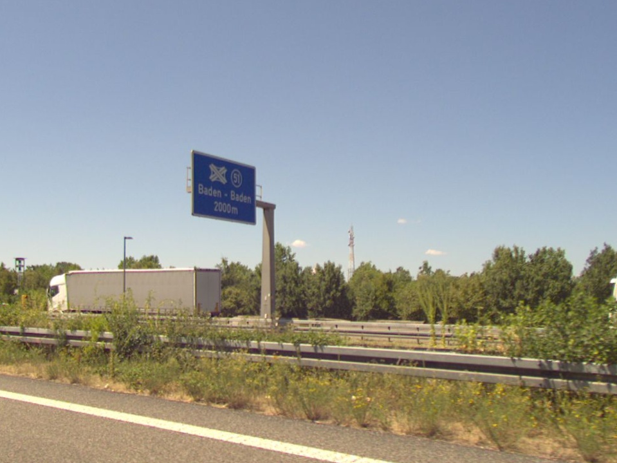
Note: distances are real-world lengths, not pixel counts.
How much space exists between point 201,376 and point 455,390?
14.5 ft

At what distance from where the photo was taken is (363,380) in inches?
321

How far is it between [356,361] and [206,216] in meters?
22.4

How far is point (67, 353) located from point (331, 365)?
593 cm

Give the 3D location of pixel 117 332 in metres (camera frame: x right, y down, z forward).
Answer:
(-3.36, 1.72, 10.91)

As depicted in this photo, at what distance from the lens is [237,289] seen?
59580mm

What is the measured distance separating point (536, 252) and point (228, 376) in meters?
37.1

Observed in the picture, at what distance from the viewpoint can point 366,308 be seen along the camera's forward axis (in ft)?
160

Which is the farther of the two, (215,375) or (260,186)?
(260,186)

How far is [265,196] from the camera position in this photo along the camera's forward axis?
109 feet

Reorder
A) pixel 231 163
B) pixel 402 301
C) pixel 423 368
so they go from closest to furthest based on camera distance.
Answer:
pixel 423 368 < pixel 231 163 < pixel 402 301

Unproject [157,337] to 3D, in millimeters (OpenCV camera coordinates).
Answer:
(-2550, 1724, 10517)

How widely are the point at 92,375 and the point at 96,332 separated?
39.3 inches

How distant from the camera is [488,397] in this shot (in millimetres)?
7144

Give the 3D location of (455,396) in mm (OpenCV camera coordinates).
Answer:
(1680, 1859, 7646)

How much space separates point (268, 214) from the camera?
1373 inches

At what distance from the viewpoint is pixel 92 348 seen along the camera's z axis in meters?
11.4

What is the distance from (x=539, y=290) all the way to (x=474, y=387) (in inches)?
1426

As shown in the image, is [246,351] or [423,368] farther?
[246,351]

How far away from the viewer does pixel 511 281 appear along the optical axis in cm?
4230

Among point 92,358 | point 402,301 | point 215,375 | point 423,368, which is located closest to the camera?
point 423,368

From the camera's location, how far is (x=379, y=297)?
49.7 m

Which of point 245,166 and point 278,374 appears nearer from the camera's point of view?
point 278,374
